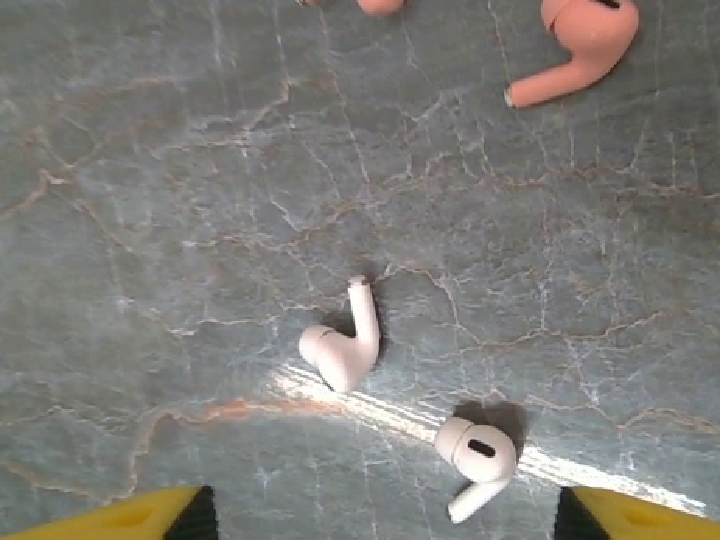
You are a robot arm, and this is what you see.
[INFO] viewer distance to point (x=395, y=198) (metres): 0.166
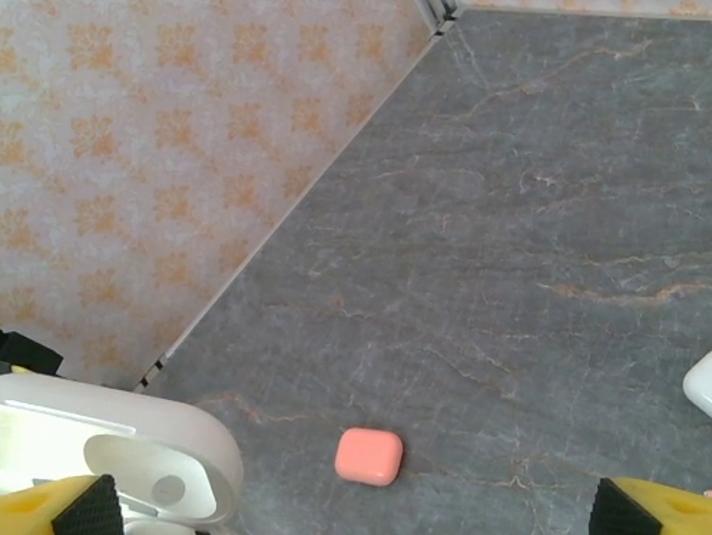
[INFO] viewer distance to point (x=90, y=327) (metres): 0.724
